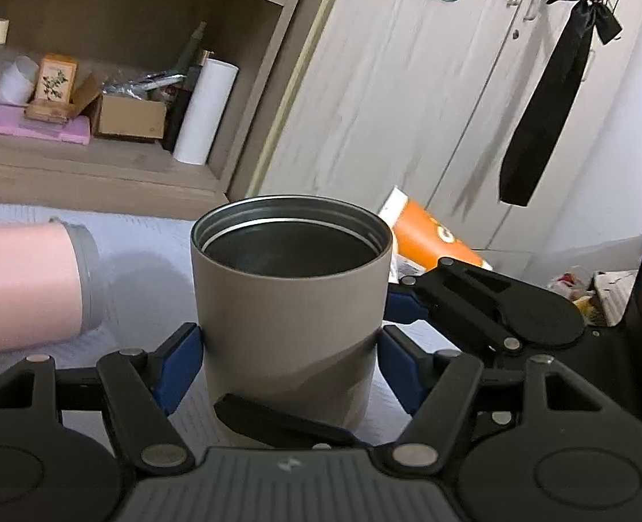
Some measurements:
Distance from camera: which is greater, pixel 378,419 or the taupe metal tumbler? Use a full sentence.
Between pixel 378,419 and the taupe metal tumbler, the object deeper in the scene is pixel 378,419.
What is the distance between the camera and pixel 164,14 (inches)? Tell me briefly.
The depth at pixel 164,14 is 26 in.
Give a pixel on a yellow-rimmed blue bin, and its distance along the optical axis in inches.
The camera can't see the yellow-rimmed blue bin from here.
